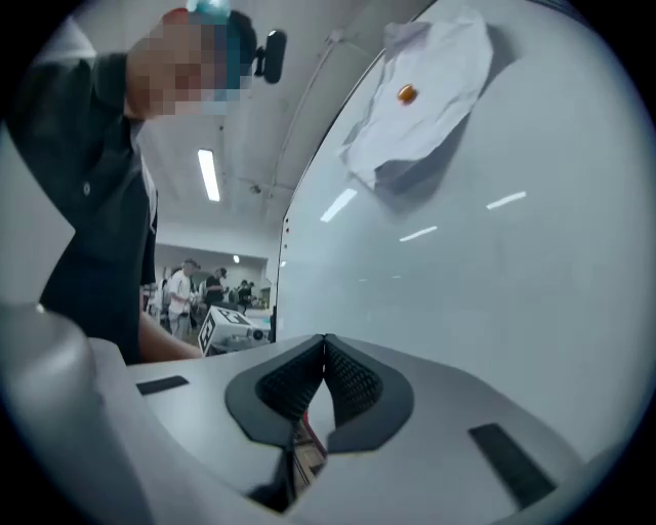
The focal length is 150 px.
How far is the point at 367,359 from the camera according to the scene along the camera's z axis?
0.241ft

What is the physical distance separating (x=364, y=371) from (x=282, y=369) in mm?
41

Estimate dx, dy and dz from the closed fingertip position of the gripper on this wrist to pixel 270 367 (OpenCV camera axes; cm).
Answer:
(-2.1, -0.3, -4.5)

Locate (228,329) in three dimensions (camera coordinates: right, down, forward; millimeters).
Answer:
(-152, 103, 195)

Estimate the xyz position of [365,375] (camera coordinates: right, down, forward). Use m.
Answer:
(0.018, 0.058, 0.067)

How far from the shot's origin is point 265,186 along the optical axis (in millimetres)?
2190

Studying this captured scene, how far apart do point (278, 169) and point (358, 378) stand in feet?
7.700

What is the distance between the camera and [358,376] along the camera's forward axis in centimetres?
7.1

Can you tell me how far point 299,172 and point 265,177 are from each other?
53.3cm

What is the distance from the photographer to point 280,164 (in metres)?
1.797

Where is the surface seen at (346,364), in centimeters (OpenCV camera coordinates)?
(1.0, 6.1, 8.0)

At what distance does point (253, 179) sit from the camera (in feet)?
6.702

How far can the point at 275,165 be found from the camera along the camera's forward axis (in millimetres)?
1812

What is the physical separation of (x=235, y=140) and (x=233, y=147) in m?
0.108

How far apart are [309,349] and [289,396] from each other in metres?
0.030

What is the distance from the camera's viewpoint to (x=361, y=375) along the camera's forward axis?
0.069 meters

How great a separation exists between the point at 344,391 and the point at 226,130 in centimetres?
224.9

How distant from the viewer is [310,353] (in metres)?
0.089

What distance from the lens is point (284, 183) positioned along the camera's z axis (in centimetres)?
213.3

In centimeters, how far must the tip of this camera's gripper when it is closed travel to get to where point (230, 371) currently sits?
6.6
